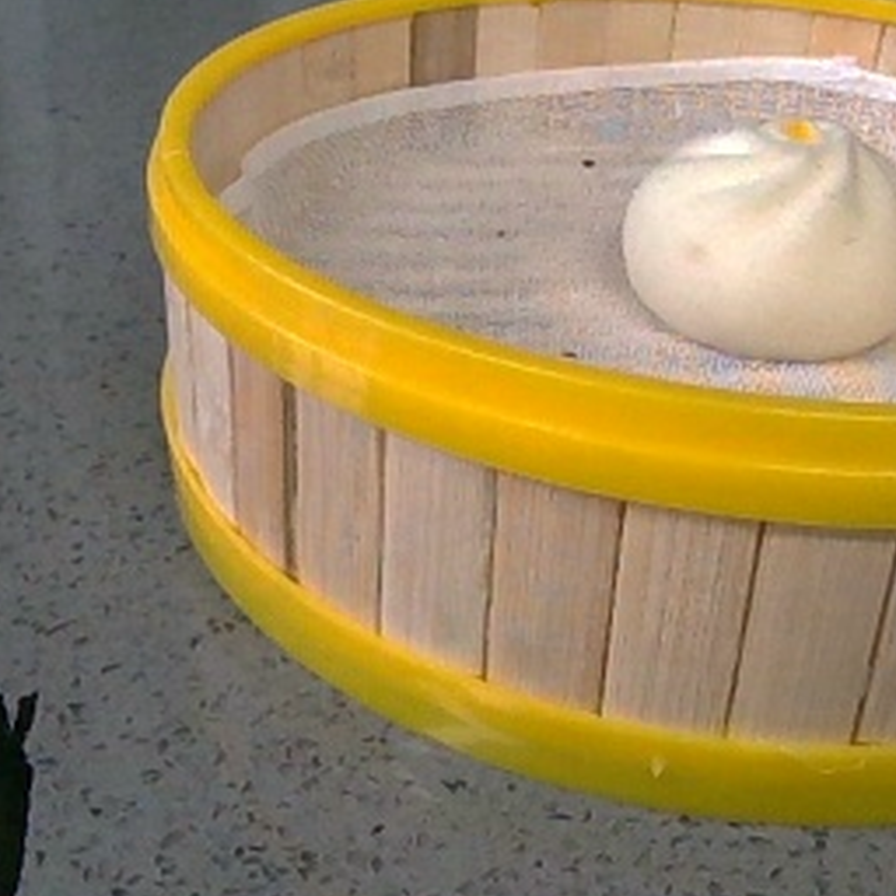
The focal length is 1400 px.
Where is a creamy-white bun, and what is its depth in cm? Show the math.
Position in the image: (771, 243)
Edge pixels: (777, 124), (777, 358)
Size in pixels = 358 − 124 = 234 px
True size ≈ 4.4 cm
Distance from the camera = focal length × true size / size in pixels = 1400 × 4.4 / 234 = 26.3 cm
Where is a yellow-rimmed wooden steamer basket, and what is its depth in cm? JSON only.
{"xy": [663, 593], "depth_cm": 18.3}
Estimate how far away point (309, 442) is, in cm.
20.0
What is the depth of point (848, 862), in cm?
19.7
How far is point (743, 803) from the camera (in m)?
0.199
